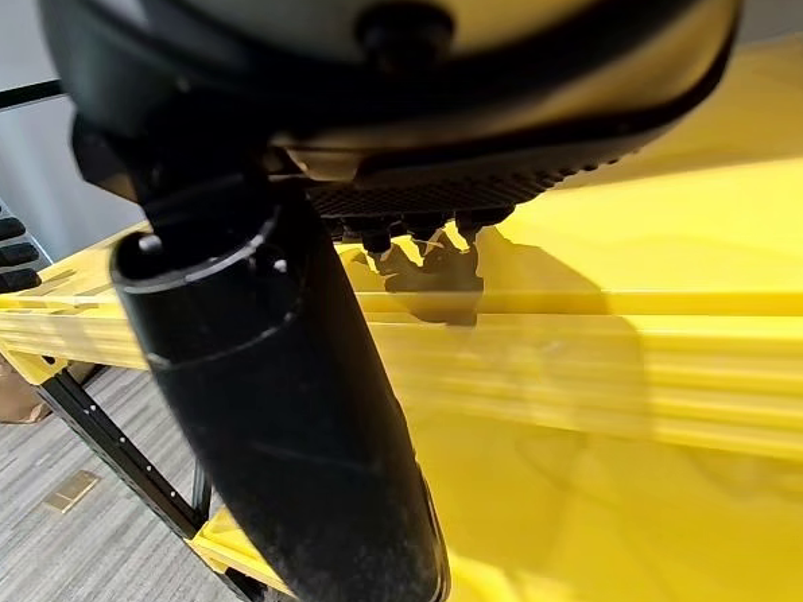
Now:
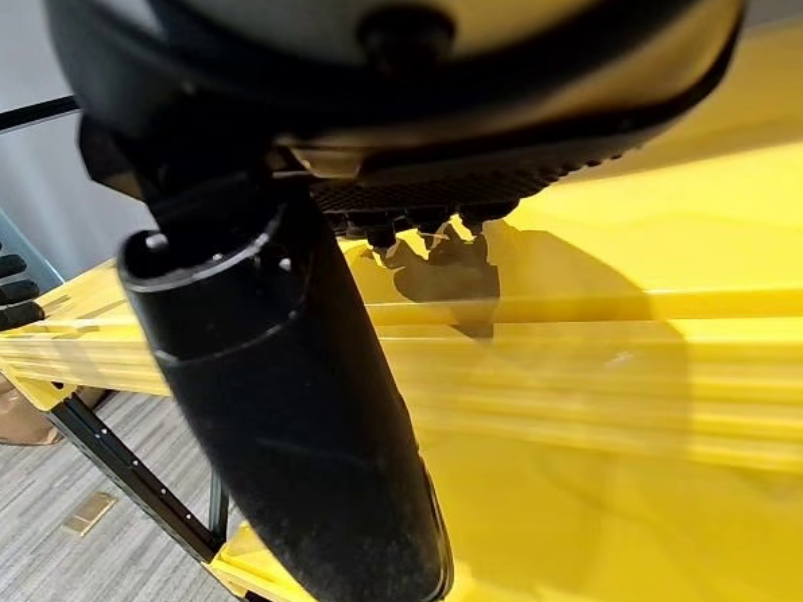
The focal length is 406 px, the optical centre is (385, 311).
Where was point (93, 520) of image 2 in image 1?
[75, 498]
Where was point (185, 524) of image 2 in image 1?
[169, 501]
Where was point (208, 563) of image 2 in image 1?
[190, 539]
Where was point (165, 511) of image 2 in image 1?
[149, 487]
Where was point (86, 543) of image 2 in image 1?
[68, 520]
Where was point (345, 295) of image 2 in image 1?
on the gripper
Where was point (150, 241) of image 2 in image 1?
on the gripper
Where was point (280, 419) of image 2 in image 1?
on the gripper
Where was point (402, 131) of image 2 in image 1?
on the gripper
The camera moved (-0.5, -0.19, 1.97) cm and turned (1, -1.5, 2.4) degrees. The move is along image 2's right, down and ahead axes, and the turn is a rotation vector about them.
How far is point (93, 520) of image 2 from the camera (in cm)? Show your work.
Match in image 1: (75, 498)
Lens distortion: small
Without the rotation = (75, 498) rotated by (-1, 1.5, -2.4) degrees = (97, 515)
Disparity in y = 515 - 520 = -5 px, too small to triangulate
Estimated depth ≈ 95.9 cm
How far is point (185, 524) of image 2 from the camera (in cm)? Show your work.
Match in image 1: (169, 501)
Lens distortion: small
Without the rotation = (169, 501) rotated by (-1, 1.5, -2.4) degrees = (189, 516)
Disparity in y = 516 - 524 = -8 px, too small to triangulate
Estimated depth ≈ 53.3 cm
